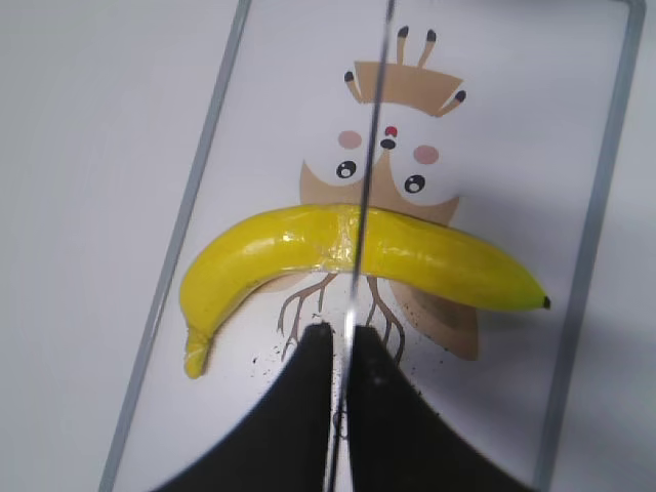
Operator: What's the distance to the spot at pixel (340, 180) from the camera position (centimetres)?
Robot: about 27.6 cm
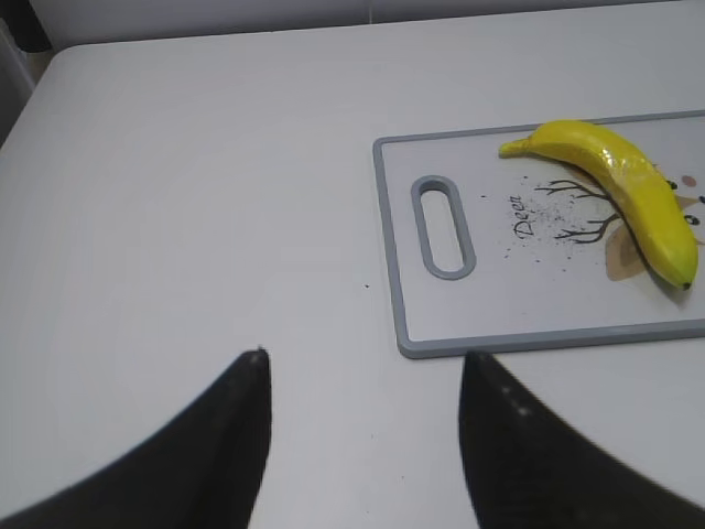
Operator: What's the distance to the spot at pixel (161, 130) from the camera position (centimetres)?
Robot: about 54.4 cm
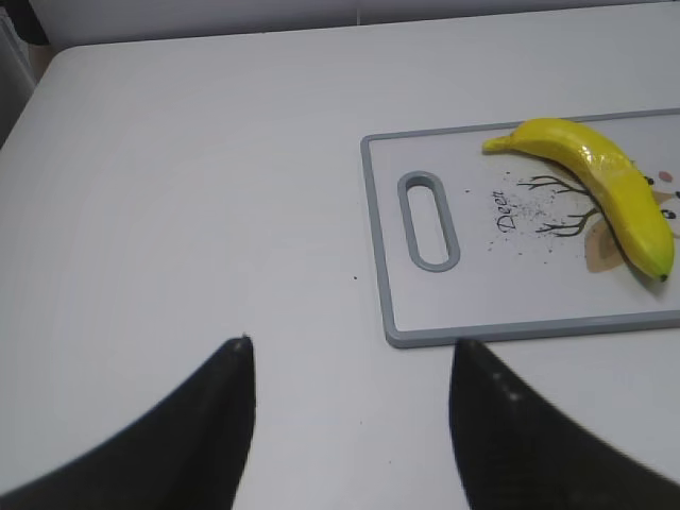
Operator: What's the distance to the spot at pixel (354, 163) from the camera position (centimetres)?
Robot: about 49.4 cm
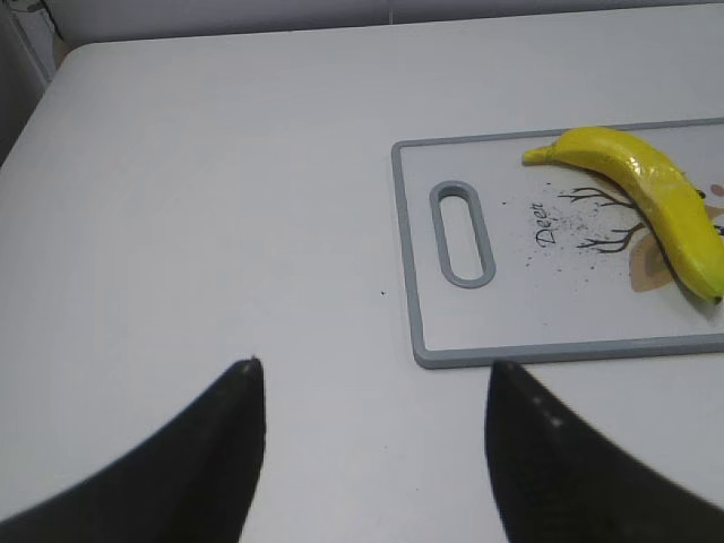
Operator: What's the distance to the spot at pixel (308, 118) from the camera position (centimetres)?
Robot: about 54.7 cm
